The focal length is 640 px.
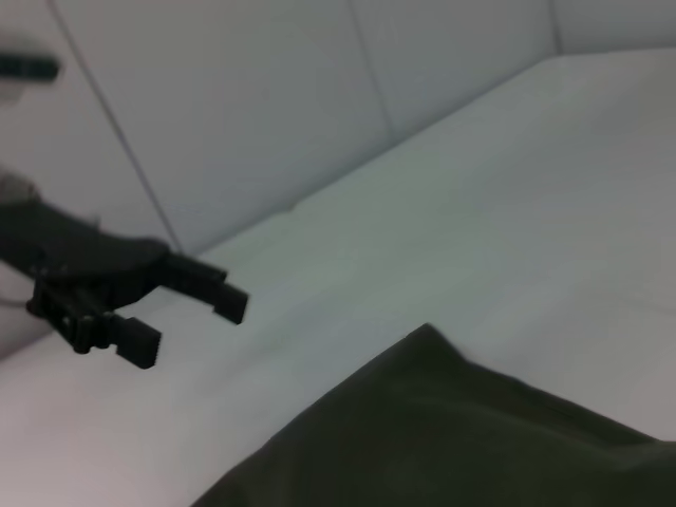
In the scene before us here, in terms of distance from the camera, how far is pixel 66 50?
0.754 metres

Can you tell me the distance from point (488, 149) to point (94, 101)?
1.661ft

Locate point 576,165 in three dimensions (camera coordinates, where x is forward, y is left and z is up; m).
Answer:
(0.725, -0.261, 0.102)

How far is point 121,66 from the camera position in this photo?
2.596ft

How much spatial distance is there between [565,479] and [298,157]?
0.671 metres

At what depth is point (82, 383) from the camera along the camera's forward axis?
0.646 metres

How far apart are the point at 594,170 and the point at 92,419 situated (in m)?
0.563

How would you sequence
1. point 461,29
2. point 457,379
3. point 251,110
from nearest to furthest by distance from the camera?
point 457,379 → point 251,110 → point 461,29

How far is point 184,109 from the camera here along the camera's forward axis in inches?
33.15

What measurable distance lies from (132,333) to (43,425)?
0.906 feet

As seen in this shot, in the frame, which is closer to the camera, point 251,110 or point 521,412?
point 521,412

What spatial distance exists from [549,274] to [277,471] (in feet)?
0.914

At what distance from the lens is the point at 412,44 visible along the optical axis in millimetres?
1006

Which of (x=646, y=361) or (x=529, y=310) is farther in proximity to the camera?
(x=529, y=310)

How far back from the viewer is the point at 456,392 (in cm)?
44.7

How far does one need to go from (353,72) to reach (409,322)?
20.98 inches

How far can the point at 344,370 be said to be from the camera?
0.508 metres

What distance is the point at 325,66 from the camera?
935 millimetres

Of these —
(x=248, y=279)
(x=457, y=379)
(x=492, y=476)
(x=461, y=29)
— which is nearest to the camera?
(x=492, y=476)

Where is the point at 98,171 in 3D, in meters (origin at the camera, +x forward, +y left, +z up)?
(0.803, 0.306, 0.105)

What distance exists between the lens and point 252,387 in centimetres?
53.8

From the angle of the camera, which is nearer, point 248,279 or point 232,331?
point 232,331

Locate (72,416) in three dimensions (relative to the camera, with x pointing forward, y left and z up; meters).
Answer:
(0.595, 0.250, -0.148)
